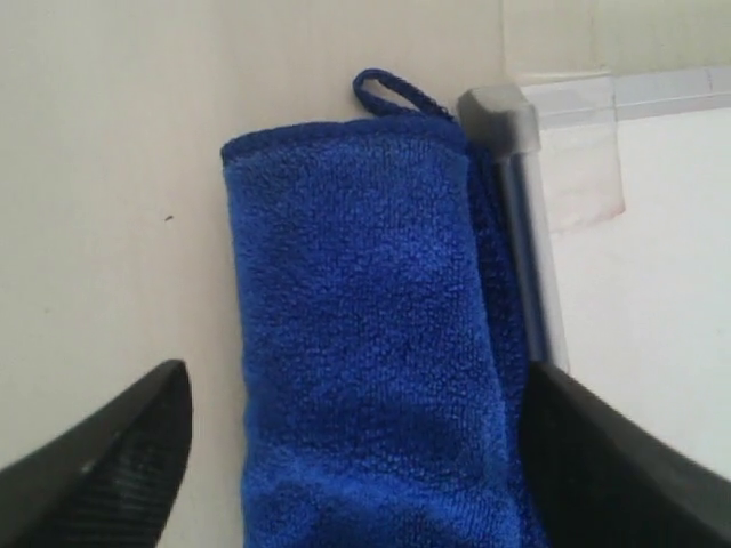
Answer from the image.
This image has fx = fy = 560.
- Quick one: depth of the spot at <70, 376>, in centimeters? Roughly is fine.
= 16
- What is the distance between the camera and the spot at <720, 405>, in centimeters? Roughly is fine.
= 18
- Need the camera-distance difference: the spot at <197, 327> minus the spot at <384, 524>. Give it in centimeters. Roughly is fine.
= 3
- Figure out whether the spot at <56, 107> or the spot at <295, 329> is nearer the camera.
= spot at <295, 329>
